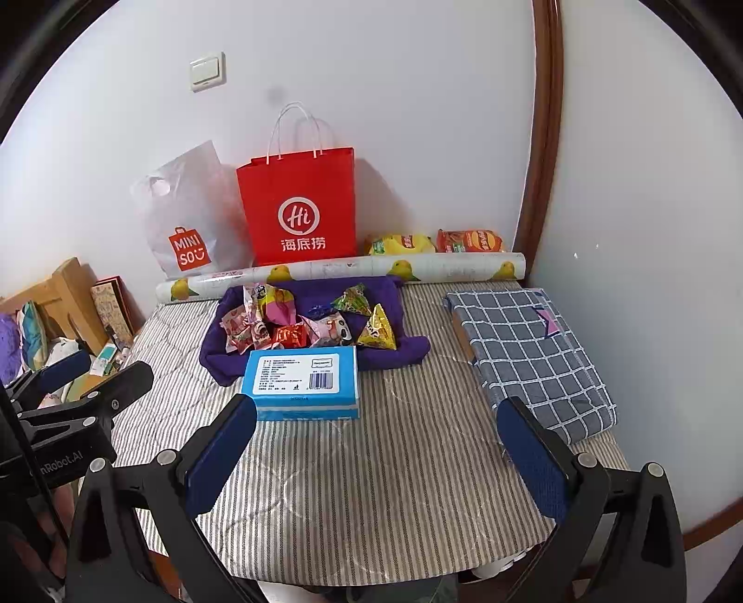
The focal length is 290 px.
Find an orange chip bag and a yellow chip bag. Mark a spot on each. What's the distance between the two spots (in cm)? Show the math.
Orange chip bag: at (469, 241), depth ≈ 67.0 cm
Yellow chip bag: at (400, 244), depth ≈ 64.9 cm
Offset across the image ≈ 17.8 cm
Depth offset = 67.0 - 64.9 = 2.1 cm
Total distance = √(offset across the image² + depth offset²) = √(17.8² + 2.1²) = 17.9 cm
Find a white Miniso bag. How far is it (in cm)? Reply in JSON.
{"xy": [186, 223], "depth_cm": 46.9}
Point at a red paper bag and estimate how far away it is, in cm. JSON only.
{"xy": [300, 204], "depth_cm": 51.5}
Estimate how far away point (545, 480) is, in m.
0.068
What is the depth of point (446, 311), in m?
0.556
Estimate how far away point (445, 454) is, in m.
0.333
